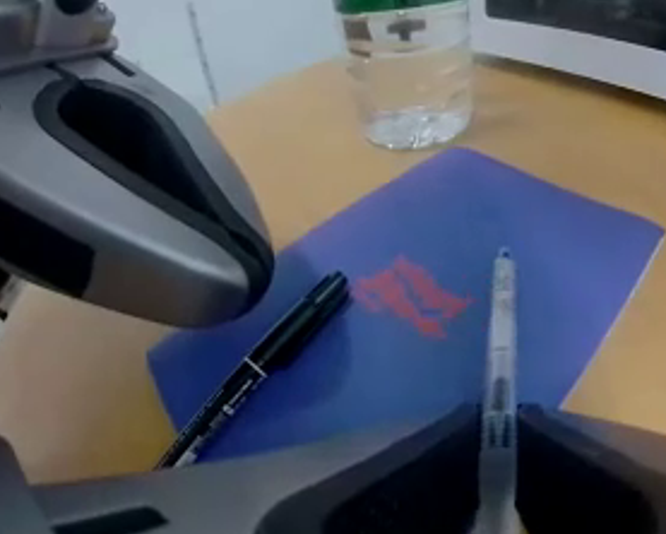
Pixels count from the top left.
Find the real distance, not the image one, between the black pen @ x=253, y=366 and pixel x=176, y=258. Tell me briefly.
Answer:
Roughly 64 millimetres in a straight line.
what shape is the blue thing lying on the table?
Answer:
Rectangular and flat
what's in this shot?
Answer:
A gripper holds a clear pen above a blue-purple sheet or booklet on a wooden table, with a black marker, a clear container with a green top and another gray gripper-like part nearby.
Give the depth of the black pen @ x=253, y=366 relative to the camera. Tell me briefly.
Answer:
That's 147 millimetres.
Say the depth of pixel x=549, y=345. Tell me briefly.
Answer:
I'd say 115 millimetres.
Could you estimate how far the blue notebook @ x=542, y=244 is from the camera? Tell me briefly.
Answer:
The blue notebook @ x=542, y=244 sits about 147 millimetres away.
